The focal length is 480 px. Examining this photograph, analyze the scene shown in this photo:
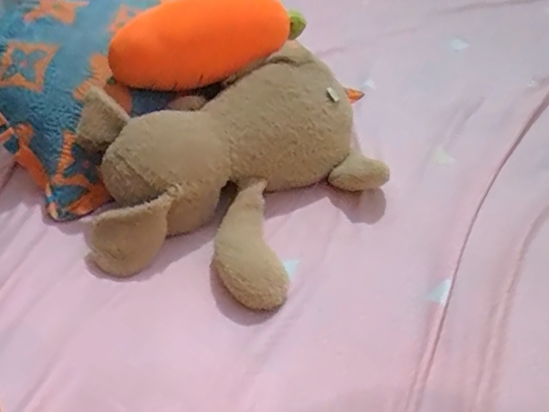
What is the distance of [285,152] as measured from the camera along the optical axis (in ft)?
2.586

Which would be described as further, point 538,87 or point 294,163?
point 538,87

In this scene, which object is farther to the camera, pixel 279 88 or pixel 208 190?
pixel 279 88

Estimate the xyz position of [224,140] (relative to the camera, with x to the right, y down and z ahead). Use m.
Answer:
(-0.075, -0.098, 0.722)

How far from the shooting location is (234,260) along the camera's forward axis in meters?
0.637

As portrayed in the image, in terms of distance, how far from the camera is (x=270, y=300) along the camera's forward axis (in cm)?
60.7

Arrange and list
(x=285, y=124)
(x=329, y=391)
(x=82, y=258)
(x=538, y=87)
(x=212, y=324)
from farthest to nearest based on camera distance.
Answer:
1. (x=538, y=87)
2. (x=285, y=124)
3. (x=82, y=258)
4. (x=212, y=324)
5. (x=329, y=391)

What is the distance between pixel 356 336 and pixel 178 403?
23.0 cm

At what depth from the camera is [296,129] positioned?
771 mm

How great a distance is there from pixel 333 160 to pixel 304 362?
0.358 m

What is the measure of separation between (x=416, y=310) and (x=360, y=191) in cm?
24.1

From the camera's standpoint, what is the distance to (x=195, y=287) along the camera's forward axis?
0.668 meters

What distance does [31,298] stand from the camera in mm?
676

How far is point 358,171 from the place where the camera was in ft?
2.605

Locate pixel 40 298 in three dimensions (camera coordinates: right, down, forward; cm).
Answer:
(-32.7, 12.9, 67.4)

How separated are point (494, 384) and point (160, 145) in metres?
0.524

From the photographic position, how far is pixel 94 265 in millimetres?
684

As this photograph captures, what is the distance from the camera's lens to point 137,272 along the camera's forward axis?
0.656 m

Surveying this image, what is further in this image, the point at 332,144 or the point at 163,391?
the point at 332,144

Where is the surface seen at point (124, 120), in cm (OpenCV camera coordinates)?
(-22.3, -12.7, 71.8)

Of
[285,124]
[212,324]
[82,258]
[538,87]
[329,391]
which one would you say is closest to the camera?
[329,391]

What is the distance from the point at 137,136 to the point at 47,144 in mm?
179

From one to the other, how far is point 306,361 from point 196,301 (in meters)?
0.170
